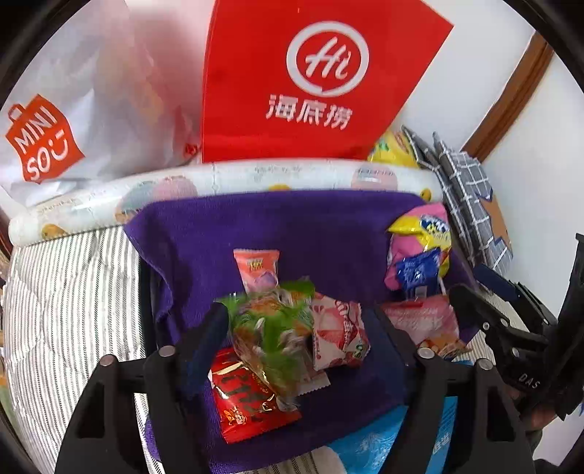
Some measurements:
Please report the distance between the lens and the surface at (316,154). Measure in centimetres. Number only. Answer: 25.8
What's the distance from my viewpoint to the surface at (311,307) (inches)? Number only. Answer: 6.1
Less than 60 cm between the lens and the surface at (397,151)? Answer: yes
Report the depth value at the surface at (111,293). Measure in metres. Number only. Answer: 0.143
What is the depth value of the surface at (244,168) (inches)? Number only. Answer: 7.7
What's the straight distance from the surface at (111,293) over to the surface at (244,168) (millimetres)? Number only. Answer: 167
